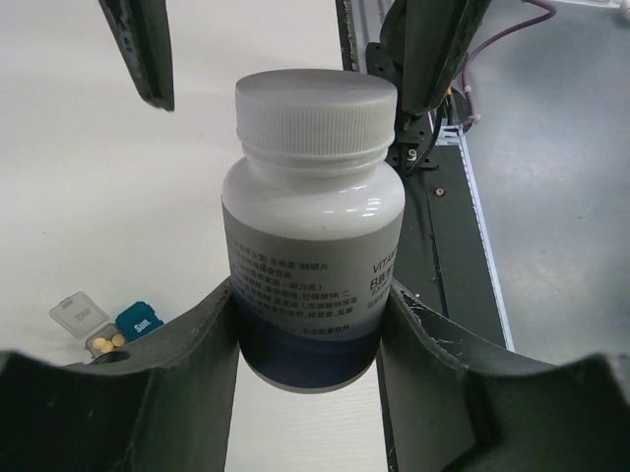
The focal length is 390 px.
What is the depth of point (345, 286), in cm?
9.9
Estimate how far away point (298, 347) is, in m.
0.109
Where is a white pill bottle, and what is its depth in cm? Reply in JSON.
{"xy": [313, 197], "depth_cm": 8.9}
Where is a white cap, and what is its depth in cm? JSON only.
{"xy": [296, 112], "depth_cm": 7.9}
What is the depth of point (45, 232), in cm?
36.2
